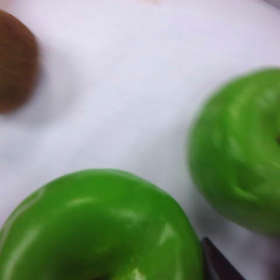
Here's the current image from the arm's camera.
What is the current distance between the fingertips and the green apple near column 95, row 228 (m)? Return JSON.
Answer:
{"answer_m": 0.017}
